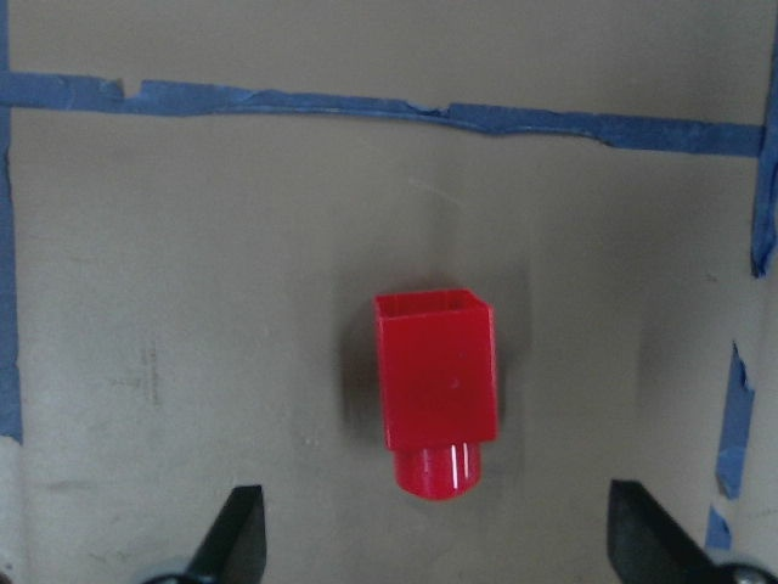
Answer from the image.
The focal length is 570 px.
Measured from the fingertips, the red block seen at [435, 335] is 0.048 metres away.
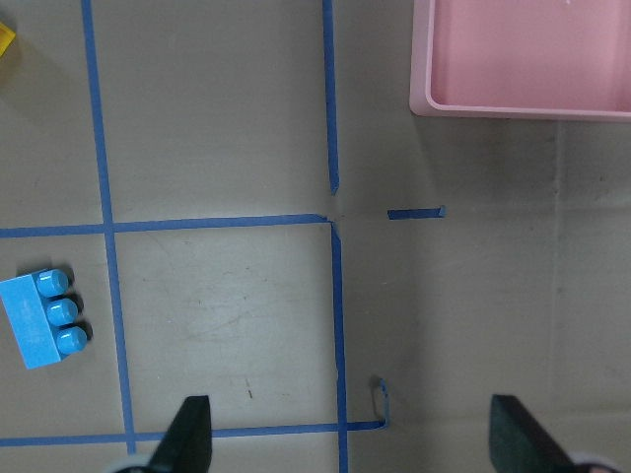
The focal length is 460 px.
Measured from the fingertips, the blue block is 0.427 metres away.
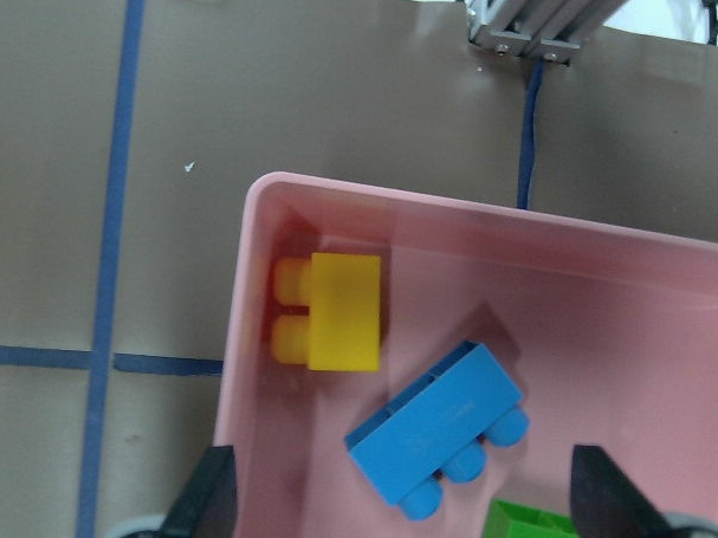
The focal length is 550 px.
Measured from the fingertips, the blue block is 0.141 metres away.
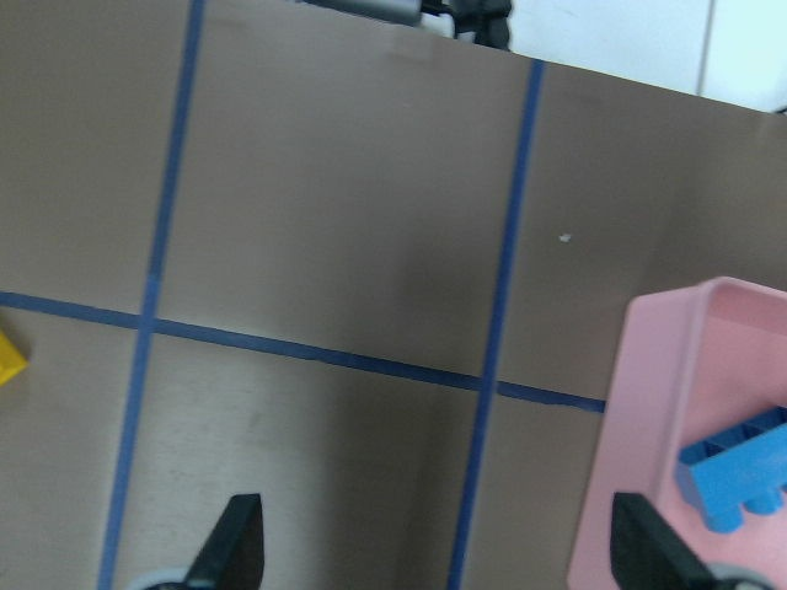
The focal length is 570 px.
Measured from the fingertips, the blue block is 0.319 metres away.
